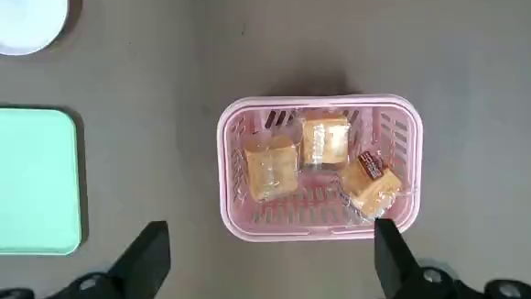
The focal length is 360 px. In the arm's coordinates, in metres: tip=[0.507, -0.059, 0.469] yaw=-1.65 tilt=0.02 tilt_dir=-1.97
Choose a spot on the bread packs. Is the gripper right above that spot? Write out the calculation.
Bread packs: pixel (316, 156)
Where the gripper would land: (284, 97)
Error right in the image ≈ 0.047 m
Error up in the image ≈ -0.078 m
Image right, in the arm's axes = (cos(yaw), sin(yaw)) = (cos(-1.65), sin(-1.65)) = (-0.079, -0.997)
Image up, in the arm's axes = (-sin(yaw), cos(yaw)) = (0.997, -0.079)
Move = error right × image right + error up × image up = 0.047 × (-0.079, -0.997) + (-0.078) × (0.997, -0.079) = (-0.081, -0.041) m
Goal = tip + move = (0.507, -0.059) + (-0.081, -0.041) = (0.426, -0.100) m
Distance to move = √((-0.081)² + (-0.041)²) = 0.091 m
Lined up (within 0.02 m)? 0.091 ≥ 0.02, so no
